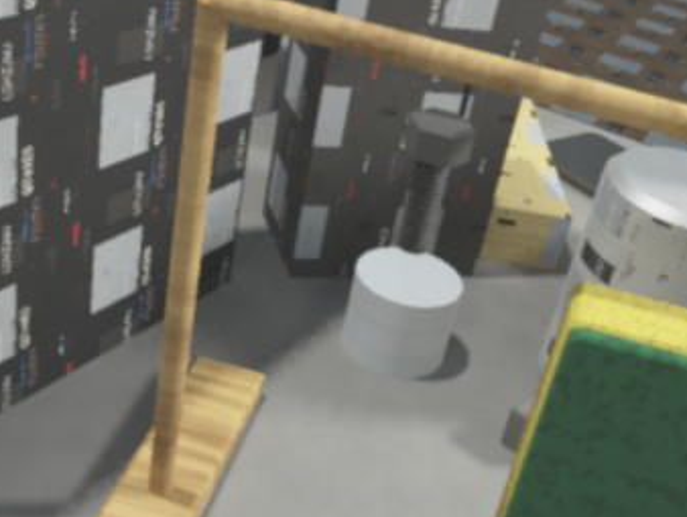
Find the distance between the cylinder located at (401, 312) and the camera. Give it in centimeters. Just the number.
44.9
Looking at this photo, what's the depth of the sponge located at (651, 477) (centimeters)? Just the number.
28.5
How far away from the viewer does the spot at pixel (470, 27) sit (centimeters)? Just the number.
47.4
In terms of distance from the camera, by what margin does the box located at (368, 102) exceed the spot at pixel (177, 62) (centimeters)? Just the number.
7.6
